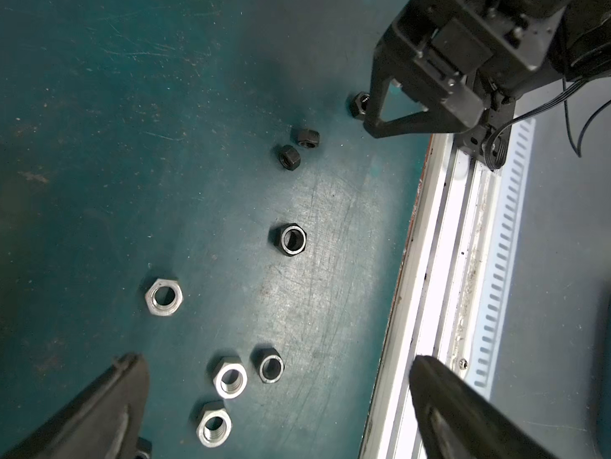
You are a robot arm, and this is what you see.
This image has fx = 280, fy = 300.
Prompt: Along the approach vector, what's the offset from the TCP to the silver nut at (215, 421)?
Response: 6.0 centimeters along the approach axis.

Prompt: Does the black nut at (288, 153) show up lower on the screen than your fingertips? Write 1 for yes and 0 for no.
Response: 0.

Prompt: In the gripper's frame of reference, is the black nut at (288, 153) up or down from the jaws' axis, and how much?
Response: The gripper should go 2.6 centimeters up.

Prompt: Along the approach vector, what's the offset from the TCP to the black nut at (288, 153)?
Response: 15.9 centimeters along the approach axis.

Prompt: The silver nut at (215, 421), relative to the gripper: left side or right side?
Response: Pretty sure it's left.

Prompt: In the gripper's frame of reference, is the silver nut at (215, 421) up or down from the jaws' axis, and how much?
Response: It's 14.0 centimeters down in the gripper's frame.

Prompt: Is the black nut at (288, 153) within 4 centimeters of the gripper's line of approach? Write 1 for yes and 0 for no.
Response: 1

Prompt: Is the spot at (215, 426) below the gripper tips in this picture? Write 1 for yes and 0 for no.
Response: 1.

